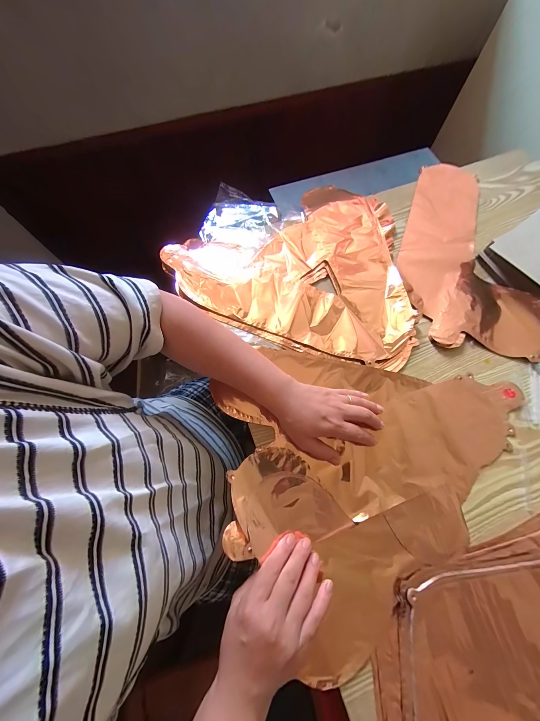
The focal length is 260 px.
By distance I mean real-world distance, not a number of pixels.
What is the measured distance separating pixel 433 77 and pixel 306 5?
0.426 metres

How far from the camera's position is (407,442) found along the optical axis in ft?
1.190

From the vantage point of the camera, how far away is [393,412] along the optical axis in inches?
14.77

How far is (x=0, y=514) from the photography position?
0.493 ft

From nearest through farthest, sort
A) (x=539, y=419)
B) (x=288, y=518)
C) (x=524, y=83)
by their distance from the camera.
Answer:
(x=288, y=518) → (x=539, y=419) → (x=524, y=83)

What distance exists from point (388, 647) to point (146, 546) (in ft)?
0.964

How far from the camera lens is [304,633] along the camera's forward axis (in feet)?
0.823

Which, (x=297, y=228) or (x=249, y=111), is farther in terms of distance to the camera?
(x=249, y=111)

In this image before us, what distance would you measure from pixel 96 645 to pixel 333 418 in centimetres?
27.6

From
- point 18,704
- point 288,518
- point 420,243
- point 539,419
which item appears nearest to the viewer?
point 18,704

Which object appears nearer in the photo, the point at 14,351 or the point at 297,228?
the point at 14,351

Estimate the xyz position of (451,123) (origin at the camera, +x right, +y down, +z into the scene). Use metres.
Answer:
(0.570, -0.743, 0.801)

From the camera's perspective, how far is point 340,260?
1.522 ft

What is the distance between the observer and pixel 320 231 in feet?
1.582

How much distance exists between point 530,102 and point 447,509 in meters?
1.077

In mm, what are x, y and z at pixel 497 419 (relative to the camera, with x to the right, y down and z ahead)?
(335, 87, 376)

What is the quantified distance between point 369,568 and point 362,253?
48.1 cm

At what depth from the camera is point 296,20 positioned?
60.6 cm

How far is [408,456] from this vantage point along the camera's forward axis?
35.6 cm

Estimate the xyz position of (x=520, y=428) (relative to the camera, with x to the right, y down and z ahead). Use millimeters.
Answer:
(368, 100, 374)

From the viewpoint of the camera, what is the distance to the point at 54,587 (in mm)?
161

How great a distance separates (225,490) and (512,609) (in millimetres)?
374

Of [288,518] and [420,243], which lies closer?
[288,518]
